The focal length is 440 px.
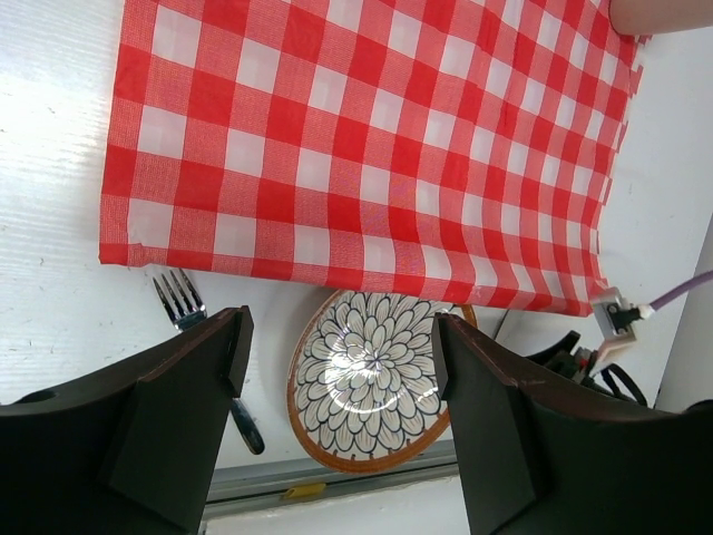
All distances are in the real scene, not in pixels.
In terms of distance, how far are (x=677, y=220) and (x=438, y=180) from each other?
1.525 ft

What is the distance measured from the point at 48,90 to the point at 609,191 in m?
0.57

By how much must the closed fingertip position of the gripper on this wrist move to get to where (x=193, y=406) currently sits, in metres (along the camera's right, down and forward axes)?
(-0.035, 0.017, -0.041)

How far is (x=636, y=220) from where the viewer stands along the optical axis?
593mm

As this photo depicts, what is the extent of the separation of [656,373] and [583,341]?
0.23 m

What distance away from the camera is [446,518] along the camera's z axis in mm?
529

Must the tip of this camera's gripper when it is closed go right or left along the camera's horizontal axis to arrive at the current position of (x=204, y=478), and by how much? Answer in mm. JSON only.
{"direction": "left", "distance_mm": 35}

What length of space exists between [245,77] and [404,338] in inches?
10.69

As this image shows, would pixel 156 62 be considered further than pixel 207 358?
Yes

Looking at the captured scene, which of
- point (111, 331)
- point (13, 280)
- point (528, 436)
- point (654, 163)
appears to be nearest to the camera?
point (528, 436)

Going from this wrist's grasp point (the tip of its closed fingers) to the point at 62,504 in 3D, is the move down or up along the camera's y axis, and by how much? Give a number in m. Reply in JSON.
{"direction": "down", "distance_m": 0.018}

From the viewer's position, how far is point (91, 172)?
0.29 meters

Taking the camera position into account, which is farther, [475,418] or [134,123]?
[134,123]

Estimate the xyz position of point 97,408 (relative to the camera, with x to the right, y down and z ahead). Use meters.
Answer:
(-0.042, 0.022, 0.070)

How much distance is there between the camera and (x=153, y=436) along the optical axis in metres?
0.09

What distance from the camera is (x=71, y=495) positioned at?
6.5 cm

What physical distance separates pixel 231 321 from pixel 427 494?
0.45 metres

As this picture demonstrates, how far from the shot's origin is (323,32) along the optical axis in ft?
1.10

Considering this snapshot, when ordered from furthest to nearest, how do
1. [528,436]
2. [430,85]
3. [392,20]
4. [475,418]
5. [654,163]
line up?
[654,163] → [430,85] → [392,20] → [475,418] → [528,436]

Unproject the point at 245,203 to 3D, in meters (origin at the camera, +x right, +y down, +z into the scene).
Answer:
(-0.084, -0.051, 0.330)

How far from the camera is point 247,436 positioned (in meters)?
0.38

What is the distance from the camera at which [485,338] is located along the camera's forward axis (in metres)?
0.12

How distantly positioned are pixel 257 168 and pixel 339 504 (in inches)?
13.35

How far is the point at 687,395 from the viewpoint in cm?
74.7

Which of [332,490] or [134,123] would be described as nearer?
[134,123]

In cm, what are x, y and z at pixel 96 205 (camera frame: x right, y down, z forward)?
(-17.6, -4.5, 29.3)

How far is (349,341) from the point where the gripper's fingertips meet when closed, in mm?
260
